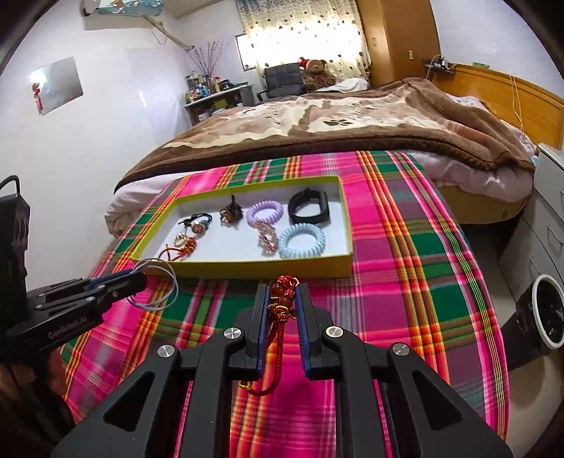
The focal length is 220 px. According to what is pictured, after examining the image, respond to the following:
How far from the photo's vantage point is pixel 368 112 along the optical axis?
945 mm

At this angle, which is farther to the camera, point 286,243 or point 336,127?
point 336,127

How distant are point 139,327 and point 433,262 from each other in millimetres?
339

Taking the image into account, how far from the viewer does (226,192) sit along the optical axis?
1.092 feet

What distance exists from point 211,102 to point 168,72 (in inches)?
27.46

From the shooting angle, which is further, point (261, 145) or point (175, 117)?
point (175, 117)

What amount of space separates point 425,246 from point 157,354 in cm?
25.4

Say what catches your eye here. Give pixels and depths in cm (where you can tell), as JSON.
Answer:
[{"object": "yellow-green box", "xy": [264, 270], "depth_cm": 20.9}, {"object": "red knotted cord bracelet", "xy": [282, 299]}, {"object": "round black-and-white bin", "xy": [545, 314]}, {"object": "grey-blue cord bracelet", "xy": [155, 285]}]

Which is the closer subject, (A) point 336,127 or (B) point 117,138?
(A) point 336,127

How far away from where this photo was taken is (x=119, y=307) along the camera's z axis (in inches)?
8.98

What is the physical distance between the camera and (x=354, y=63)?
1.80 meters

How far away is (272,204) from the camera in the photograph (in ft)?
1.02

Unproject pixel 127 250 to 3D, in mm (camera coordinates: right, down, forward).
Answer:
(-277, 25, 322)

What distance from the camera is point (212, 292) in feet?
0.73

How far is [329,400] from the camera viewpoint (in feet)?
0.41

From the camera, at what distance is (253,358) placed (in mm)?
69

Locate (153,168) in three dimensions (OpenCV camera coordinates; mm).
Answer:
(-470, -254, 677)

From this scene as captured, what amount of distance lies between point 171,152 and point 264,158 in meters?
0.49
